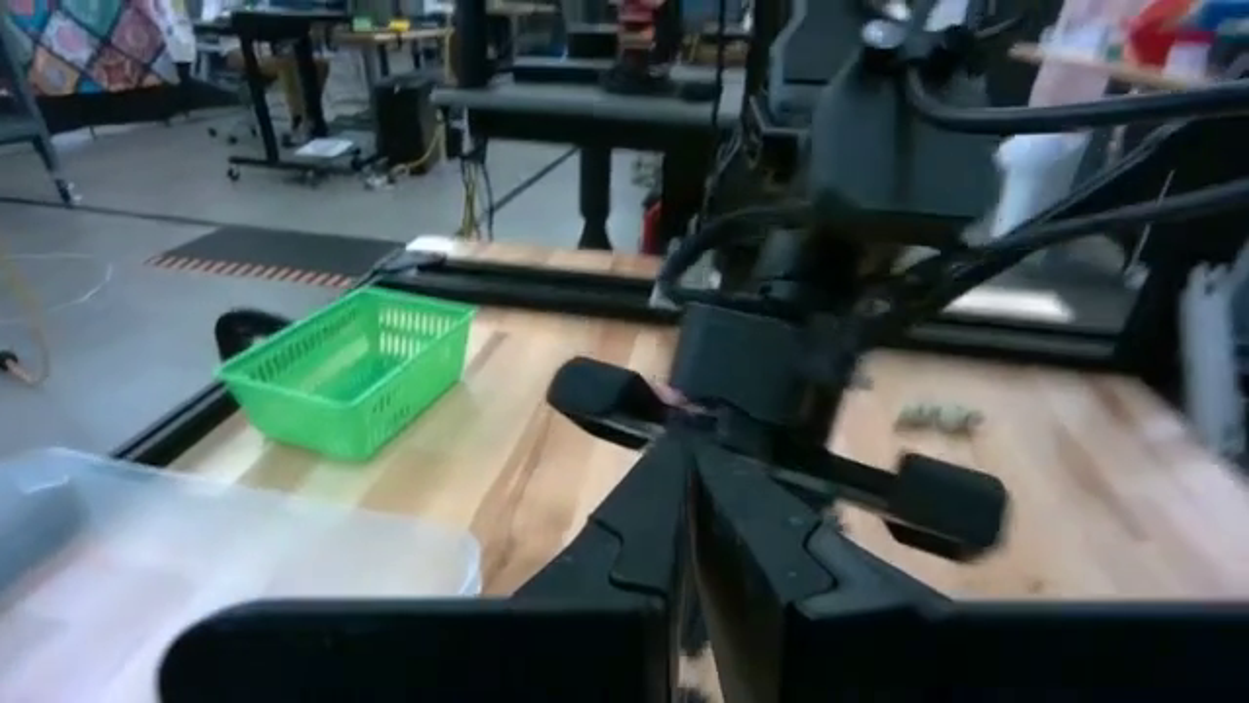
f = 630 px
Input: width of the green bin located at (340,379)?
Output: about 16.7 cm
